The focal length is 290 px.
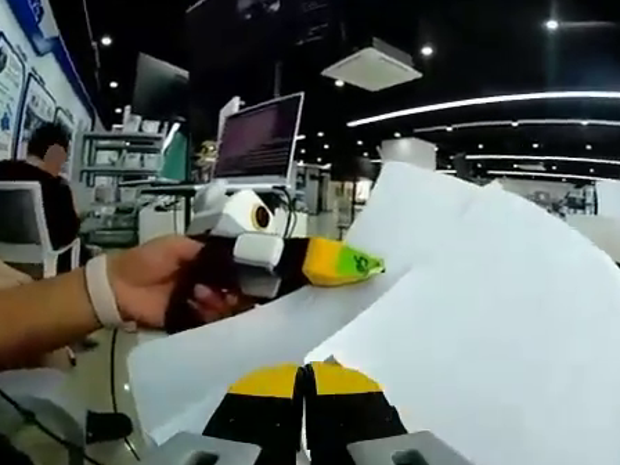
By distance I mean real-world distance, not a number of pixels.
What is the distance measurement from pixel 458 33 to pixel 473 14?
1.340 feet

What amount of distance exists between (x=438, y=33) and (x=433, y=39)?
0.444 ft

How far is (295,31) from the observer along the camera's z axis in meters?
0.623

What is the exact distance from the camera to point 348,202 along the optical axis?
4987mm

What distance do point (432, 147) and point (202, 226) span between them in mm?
6750

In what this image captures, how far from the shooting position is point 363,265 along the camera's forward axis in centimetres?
18.5

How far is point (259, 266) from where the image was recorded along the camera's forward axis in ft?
0.650

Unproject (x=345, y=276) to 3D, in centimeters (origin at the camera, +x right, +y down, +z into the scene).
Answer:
(2.3, 2.8, 18.4)

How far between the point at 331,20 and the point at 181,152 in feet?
3.481

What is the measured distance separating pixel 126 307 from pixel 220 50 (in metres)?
0.875

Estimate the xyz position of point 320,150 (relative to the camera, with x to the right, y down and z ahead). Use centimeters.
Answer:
(21.9, -170.7, 588.7)

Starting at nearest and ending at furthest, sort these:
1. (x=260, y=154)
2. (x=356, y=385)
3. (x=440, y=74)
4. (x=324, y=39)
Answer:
1. (x=356, y=385)
2. (x=324, y=39)
3. (x=260, y=154)
4. (x=440, y=74)

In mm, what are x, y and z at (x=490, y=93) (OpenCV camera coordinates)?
(2662, -2032, 3323)

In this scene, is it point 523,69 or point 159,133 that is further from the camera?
point 159,133

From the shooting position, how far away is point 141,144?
4.188 meters

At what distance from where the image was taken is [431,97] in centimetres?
406.8

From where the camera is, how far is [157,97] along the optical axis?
4.056ft

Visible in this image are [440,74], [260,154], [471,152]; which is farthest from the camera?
[471,152]

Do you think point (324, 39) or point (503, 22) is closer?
point (324, 39)

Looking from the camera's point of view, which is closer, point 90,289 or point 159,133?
point 90,289

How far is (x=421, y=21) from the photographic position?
7.583ft

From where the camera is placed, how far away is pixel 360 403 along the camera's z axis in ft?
0.254

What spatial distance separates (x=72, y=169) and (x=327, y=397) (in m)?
4.673
